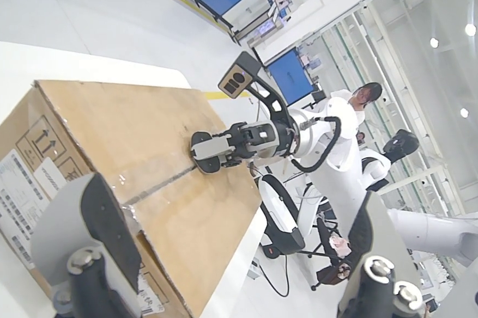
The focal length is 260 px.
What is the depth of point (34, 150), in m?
0.213
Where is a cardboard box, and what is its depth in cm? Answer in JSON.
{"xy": [66, 130], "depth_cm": 19.8}
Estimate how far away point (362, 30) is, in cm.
568.1
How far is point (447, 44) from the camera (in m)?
5.332
